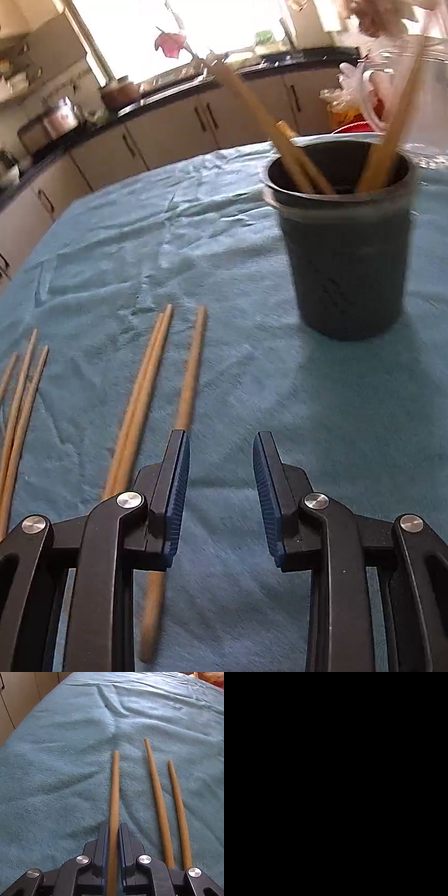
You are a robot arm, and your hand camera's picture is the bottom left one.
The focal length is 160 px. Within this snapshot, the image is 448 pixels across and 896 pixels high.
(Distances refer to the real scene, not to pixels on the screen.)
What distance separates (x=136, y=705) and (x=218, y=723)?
0.158 metres

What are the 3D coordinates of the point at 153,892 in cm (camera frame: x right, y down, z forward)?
(1.8, 4.6, 5.5)

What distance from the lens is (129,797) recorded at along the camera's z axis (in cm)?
14.5

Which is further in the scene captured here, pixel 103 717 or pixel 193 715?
pixel 193 715

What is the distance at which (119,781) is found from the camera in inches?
6.01

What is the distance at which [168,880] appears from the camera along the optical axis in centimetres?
6.1

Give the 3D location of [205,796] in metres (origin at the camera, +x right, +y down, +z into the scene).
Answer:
(0.100, 0.013, 0.150)

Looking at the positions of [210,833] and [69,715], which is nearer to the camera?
[210,833]

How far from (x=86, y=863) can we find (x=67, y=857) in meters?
0.047

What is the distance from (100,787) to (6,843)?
0.103 meters

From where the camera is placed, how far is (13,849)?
0.110m

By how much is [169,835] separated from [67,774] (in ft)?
0.362

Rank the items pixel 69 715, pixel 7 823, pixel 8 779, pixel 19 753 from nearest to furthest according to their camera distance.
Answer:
pixel 7 823 < pixel 8 779 < pixel 19 753 < pixel 69 715

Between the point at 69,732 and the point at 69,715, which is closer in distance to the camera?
the point at 69,732

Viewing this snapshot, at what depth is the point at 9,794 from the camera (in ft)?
0.448

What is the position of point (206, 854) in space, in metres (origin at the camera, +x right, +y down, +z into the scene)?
(0.086, 0.065, 0.118)

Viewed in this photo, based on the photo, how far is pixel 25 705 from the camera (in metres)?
0.949

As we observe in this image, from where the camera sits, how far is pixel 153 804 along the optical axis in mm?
143

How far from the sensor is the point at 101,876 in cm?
7.1

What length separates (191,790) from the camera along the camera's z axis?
153 mm

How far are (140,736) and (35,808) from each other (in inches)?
5.69

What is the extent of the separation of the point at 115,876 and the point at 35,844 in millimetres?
70

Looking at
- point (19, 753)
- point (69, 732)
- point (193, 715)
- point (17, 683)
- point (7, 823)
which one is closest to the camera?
point (7, 823)
